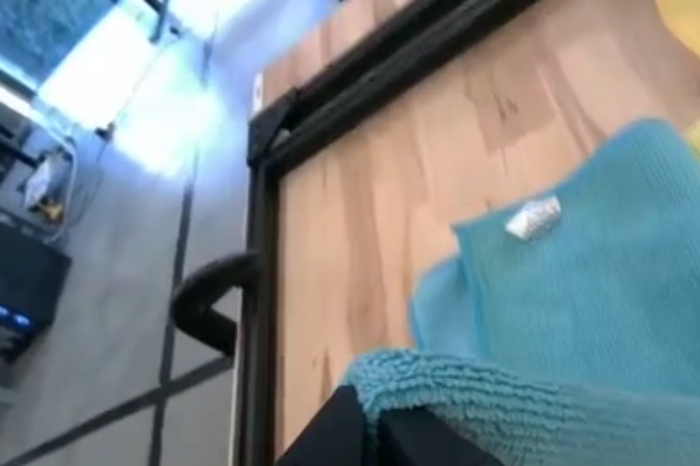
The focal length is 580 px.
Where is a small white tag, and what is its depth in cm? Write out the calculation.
Position in the image: (540, 213)
Endpoints: (518, 236), (556, 198)
Apparent size = √((556 − 518)² + (236 − 198)²) = 54 px
Physical size ≈ 2.8 cm
Distance = focal length × physical size / apparent size = 580 × 2.8 / 54 = 30.1 cm
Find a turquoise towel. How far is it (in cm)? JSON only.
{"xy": [631, 302], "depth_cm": 26.4}
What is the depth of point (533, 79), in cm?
36.4
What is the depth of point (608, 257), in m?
0.280
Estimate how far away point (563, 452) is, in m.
0.105
